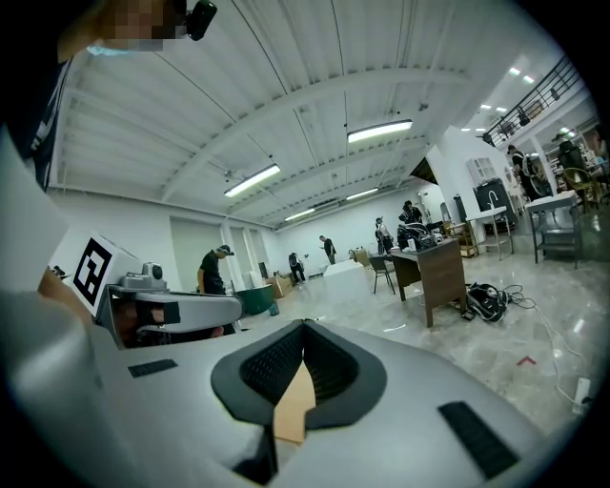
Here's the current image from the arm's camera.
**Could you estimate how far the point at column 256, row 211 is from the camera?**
431 centimeters.

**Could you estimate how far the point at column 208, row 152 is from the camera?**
149 centimeters.

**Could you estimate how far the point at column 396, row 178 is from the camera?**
396 centimeters.

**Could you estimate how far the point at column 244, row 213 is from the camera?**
417 centimeters.

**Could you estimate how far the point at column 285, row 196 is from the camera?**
401 centimeters.

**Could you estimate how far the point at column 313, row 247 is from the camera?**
484 centimeters.

